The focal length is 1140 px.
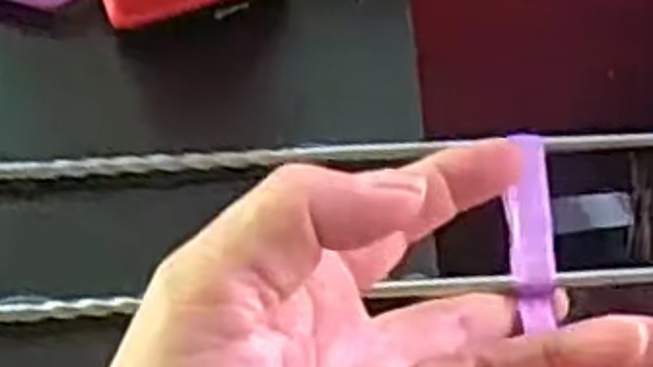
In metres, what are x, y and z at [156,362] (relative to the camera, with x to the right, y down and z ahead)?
(-0.032, 0.034, 0.217)

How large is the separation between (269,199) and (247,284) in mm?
18

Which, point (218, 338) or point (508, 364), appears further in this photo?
point (508, 364)

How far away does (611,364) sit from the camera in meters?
0.277

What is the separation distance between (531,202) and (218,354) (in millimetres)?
142

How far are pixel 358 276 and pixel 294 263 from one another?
0.176 feet

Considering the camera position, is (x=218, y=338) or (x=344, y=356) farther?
(x=344, y=356)

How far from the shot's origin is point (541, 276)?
32.4 cm

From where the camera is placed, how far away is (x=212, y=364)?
0.218 meters

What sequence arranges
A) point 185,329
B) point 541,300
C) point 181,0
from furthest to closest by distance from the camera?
point 181,0
point 541,300
point 185,329

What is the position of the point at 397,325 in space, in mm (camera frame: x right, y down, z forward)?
(18, 37, 295)

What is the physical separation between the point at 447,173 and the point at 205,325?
9.8 centimetres

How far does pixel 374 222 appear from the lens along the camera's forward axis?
0.766ft

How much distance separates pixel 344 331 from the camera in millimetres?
273

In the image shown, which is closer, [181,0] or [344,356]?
[344,356]

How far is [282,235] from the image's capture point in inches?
8.98

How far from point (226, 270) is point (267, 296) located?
0.034 feet

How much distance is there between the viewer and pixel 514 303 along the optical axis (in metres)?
0.322

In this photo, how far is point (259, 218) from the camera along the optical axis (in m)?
0.226

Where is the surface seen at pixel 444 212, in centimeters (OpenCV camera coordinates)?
(3.1, 0.8, 29.8)

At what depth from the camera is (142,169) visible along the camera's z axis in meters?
0.354

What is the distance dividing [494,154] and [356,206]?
3.05 inches

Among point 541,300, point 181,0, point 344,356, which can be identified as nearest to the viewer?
point 344,356
